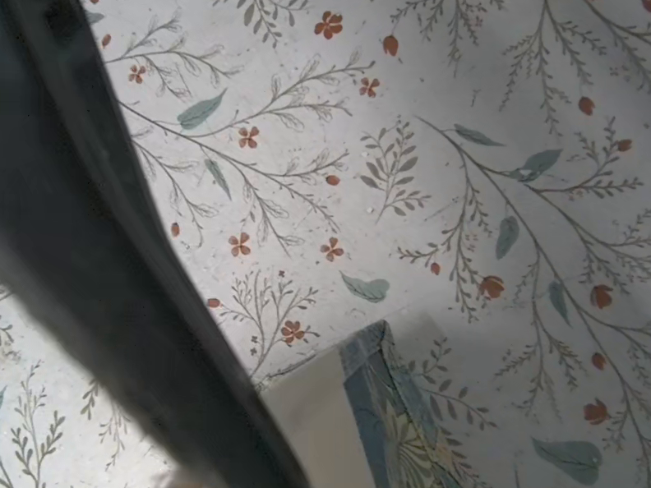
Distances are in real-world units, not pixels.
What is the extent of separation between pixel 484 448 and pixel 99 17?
343 millimetres

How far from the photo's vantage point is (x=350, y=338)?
11.75 inches

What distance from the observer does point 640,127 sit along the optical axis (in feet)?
1.06

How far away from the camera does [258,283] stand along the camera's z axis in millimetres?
321

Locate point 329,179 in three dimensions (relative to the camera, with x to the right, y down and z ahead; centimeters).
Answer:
(0.0, -3.3, 33.1)

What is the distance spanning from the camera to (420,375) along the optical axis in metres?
0.30

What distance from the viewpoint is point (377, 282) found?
0.32 m

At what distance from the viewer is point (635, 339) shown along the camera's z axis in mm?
299

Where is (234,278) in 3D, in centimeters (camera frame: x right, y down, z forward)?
(-5.6, 2.0, 32.3)

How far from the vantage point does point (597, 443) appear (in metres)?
0.29

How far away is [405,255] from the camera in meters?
0.32

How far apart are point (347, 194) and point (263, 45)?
104 millimetres

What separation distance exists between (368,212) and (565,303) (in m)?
0.11

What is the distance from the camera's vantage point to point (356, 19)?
352 mm

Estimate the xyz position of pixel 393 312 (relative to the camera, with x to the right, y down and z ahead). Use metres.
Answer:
(0.036, 0.037, 0.312)

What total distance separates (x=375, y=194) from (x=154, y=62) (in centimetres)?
16.3

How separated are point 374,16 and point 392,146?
0.08 metres
